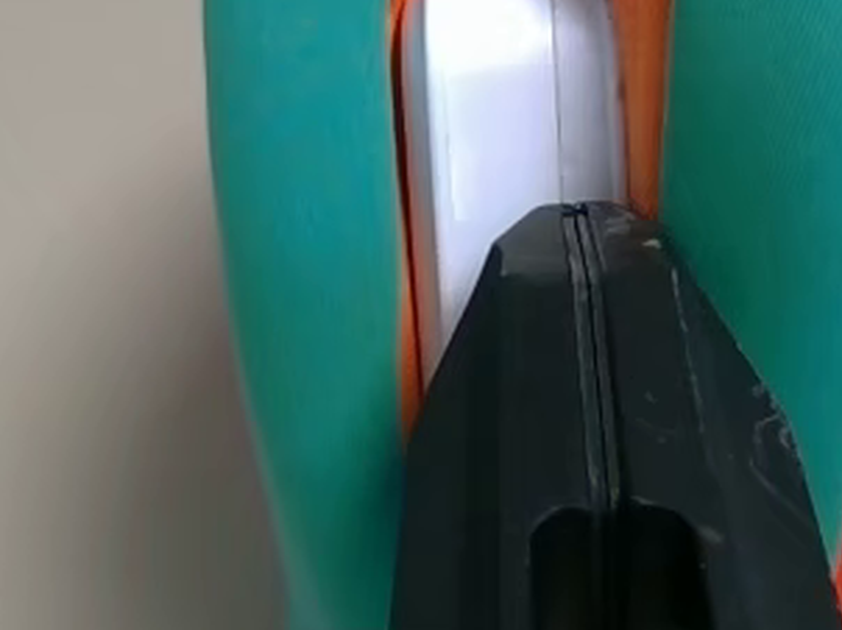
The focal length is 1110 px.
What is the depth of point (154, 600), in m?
0.266
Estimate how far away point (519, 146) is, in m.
0.123
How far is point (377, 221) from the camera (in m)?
0.126
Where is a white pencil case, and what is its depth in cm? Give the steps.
Position in the image: (506, 90)
Edges: (410, 162), (621, 146)
Span in the image = √((621 - 410)² + (162 - 146)²) = 212 px
True span ≈ 2.4 cm
Depth = focal length · true span / span in the image = 1110 · 2.4 / 212 = 12.6 cm
